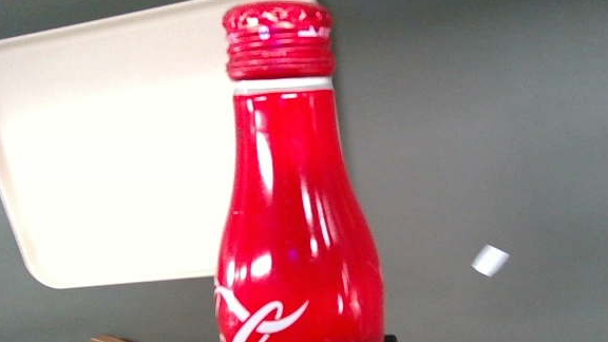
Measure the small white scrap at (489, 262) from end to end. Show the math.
Real size ≈ 3.0 cm
Opposite edges: (483, 275), (497, 247)
Size in pixels = √((497 − 483)² + (275 − 247)²) = 31 px
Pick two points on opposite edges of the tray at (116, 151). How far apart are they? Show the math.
Real size ≈ 27.3 cm
Opposite edges: (136, 12), (192, 278)
Size in pixels = √((192 − 136)² + (278 − 12)²) = 272 px
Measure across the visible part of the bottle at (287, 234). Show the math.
Real size ≈ 3.5 cm
Opposite edges: (224, 234), (371, 234)
Size in pixels = 371 − 224 = 147 px
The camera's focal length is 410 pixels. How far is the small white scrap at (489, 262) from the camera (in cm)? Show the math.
Depth = focal length × real size ÷ size in pixels = 410 × 3.0 ÷ 31 = 39.7 cm
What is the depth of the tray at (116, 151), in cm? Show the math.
Depth = focal length × real size ÷ size in pixels = 410 × 27.3 ÷ 272 = 41.2 cm
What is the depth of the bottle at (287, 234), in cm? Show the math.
Depth = focal length × real size ÷ size in pixels = 410 × 3.5 ÷ 147 = 9.8 cm
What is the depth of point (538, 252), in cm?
38.9
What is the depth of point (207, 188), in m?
0.419
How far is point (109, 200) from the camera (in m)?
0.437
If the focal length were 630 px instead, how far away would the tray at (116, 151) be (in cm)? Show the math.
Depth = focal length × real size ÷ size in pixels = 630 × 27.3 ÷ 272 = 63.2 cm
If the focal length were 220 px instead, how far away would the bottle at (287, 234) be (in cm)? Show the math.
Depth = focal length × real size ÷ size in pixels = 220 × 3.5 ÷ 147 = 5.2 cm
